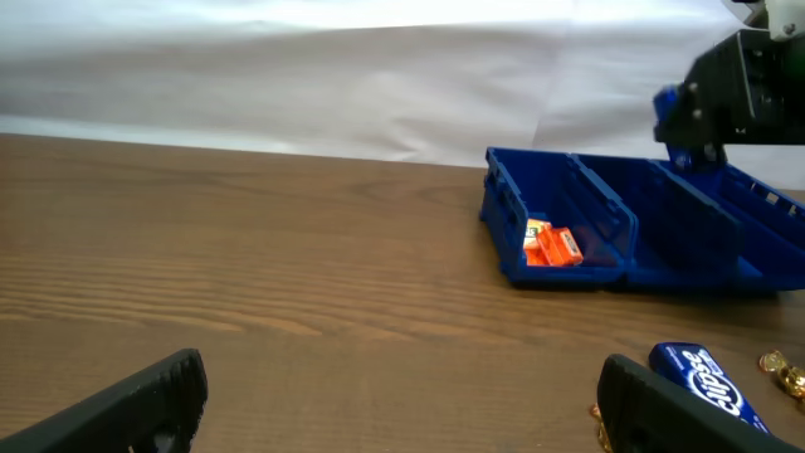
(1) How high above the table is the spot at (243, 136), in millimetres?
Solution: 20 millimeters
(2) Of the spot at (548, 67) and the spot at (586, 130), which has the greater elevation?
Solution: the spot at (548, 67)
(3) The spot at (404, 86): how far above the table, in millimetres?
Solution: 113 millimeters
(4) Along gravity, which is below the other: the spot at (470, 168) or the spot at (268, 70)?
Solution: the spot at (470, 168)
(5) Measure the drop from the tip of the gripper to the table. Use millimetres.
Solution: 168 millimeters
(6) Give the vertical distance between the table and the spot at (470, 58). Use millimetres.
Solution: 158 millimeters
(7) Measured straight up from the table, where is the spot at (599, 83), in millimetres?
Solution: 141 millimeters
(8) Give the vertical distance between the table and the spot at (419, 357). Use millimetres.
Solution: 0 millimeters
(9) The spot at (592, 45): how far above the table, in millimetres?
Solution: 187 millimeters
